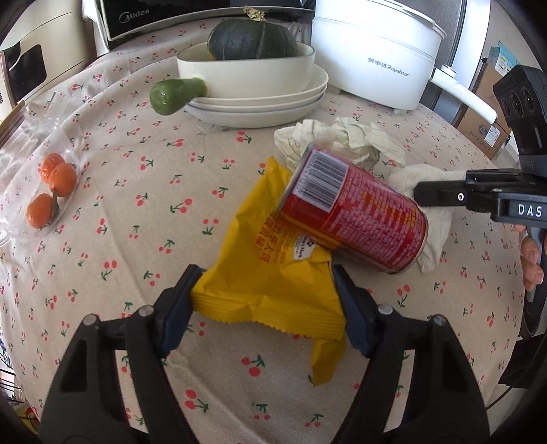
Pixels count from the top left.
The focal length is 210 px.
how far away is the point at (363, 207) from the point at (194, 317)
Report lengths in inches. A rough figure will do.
approximately 4 in

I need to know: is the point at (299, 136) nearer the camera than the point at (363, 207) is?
no

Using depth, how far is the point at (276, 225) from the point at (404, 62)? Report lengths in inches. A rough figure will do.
approximately 11 in

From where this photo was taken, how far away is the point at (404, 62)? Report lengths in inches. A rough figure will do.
approximately 7 in

